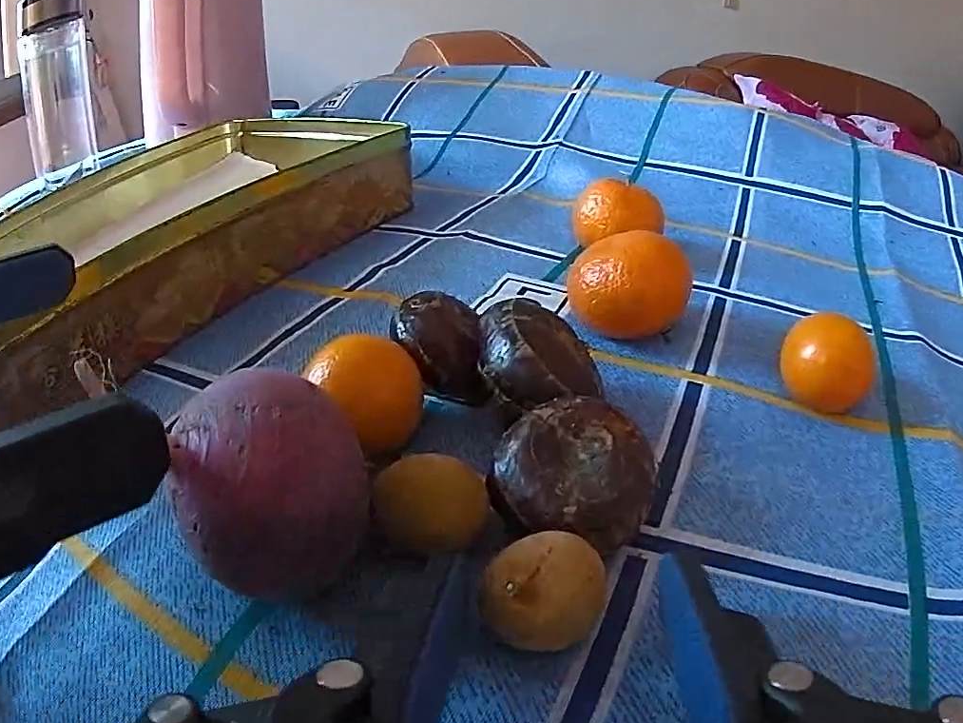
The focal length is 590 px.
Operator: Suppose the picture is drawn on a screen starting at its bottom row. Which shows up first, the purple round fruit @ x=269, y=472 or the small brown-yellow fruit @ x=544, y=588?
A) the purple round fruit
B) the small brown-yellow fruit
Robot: B)
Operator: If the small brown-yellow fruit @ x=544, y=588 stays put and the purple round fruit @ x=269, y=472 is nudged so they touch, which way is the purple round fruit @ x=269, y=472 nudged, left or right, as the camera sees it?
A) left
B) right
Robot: B)
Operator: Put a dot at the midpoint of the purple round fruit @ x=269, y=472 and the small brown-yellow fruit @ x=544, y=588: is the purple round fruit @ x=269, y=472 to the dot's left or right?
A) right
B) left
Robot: B)
